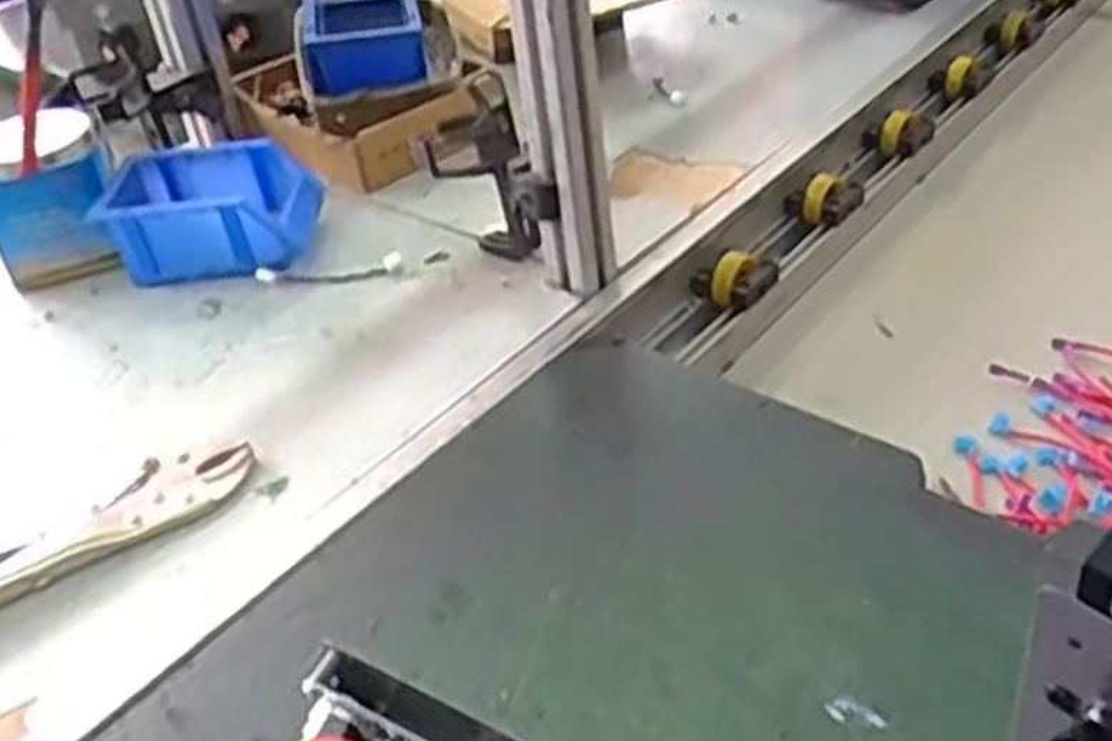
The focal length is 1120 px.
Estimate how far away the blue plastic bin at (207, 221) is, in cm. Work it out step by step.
Opposite edges: (92, 218), (325, 189)
True size ≈ 19.0 cm
Apparent size = √((325 - 92)² + (218 - 189)²) = 235 px
Distance = focal length × true size / apparent size = 1120 × 19.0 / 235 = 90.6 cm
